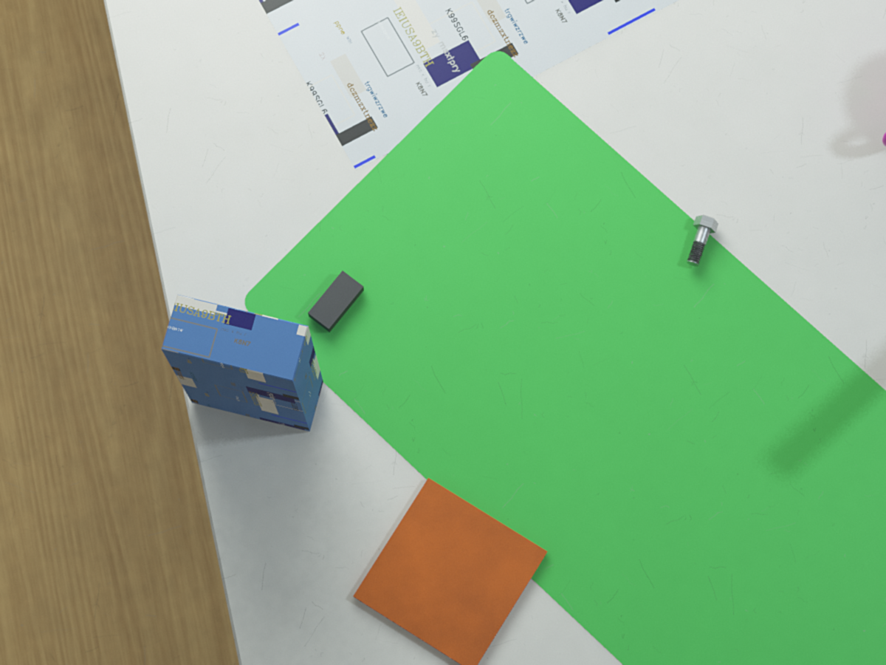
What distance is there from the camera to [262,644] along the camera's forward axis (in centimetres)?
153.0

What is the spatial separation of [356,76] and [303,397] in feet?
0.964

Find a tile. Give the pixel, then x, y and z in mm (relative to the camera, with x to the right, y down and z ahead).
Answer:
[450,574], at (6, 177, 1536)

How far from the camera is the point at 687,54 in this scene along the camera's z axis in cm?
163.9

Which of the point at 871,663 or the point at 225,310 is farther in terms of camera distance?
the point at 871,663

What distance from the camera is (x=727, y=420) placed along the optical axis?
5.145 feet

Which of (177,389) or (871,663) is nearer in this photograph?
(871,663)

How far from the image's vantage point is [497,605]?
5.019ft

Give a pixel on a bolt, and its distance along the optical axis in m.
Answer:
[701, 237], 1.589 m

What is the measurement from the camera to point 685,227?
5.265ft

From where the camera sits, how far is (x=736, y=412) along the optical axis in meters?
1.569

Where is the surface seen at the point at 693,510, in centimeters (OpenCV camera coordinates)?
(18.5, 13.2, 155.2)

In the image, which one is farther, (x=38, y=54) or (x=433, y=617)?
(x=38, y=54)

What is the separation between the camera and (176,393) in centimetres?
235.9

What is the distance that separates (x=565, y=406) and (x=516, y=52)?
284 millimetres

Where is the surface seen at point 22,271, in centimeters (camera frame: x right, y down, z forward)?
(-47.9, -6.9, 239.5)

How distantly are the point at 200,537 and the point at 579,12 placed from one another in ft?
2.970

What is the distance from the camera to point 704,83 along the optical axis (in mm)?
1633

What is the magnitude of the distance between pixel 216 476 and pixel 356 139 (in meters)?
0.283
